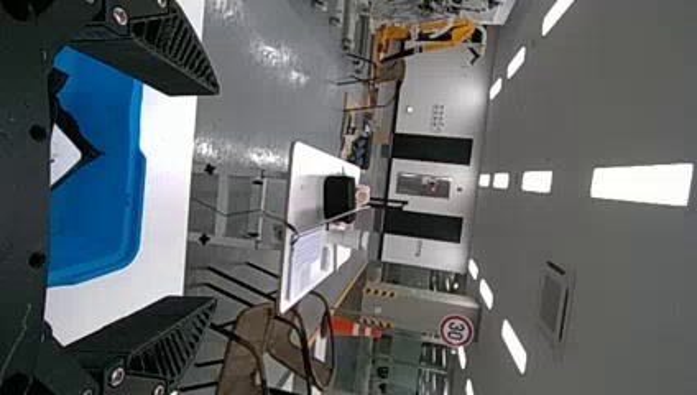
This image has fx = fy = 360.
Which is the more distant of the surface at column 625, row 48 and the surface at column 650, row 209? surface at column 625, row 48
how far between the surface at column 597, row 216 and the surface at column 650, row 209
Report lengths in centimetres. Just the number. 74
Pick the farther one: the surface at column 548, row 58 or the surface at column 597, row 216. surface at column 548, row 58
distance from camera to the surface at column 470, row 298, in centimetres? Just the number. 827
